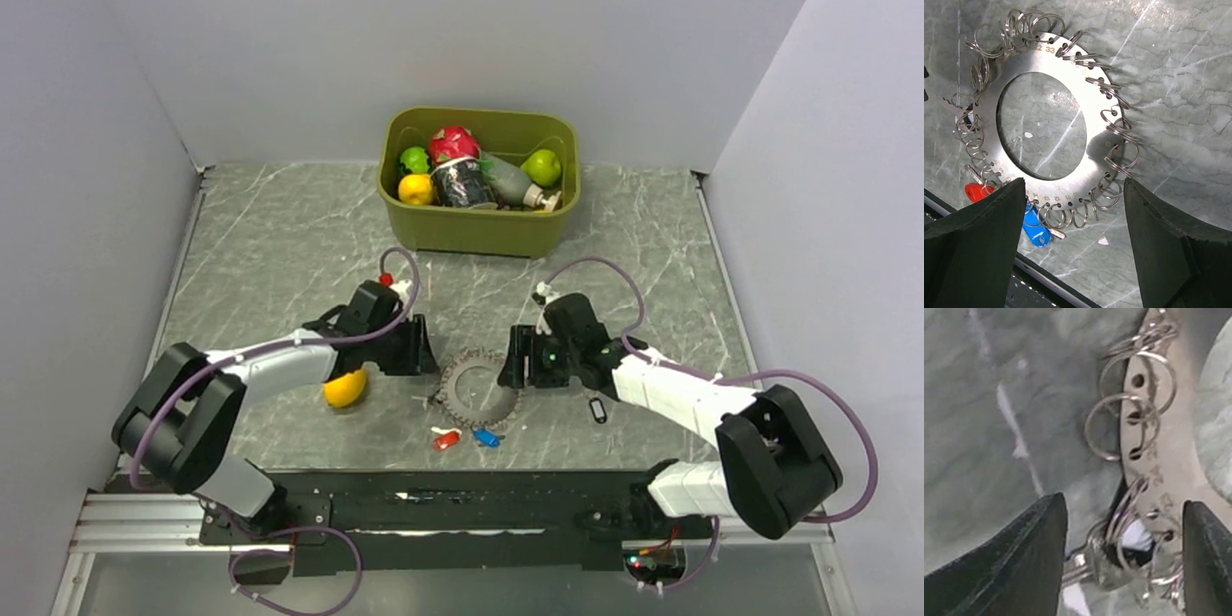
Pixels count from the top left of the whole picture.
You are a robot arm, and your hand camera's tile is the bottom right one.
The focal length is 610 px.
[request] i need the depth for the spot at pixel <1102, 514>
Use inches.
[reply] 7.6 in, roughly.
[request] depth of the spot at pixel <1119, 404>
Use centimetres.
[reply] Somewhere near 18.3 cm.
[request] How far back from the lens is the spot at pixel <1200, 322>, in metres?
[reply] Around 0.184 m.
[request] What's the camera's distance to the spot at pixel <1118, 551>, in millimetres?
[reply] It's 200 mm away.
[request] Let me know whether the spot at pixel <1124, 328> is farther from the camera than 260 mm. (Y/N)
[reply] N
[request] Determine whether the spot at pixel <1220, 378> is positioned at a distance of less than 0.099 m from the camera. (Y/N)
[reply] N
